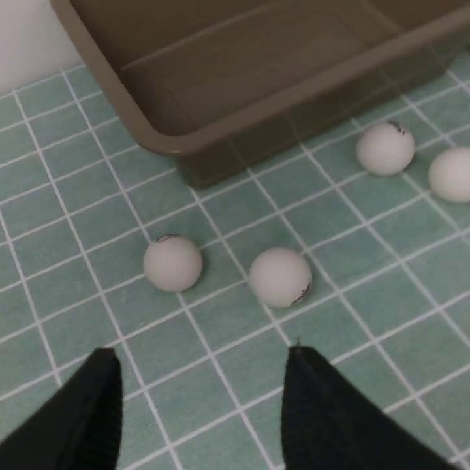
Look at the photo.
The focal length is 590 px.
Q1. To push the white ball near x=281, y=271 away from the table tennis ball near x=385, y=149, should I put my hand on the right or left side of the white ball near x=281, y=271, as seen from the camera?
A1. Right

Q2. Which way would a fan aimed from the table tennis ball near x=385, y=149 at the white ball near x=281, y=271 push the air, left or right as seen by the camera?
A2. Left

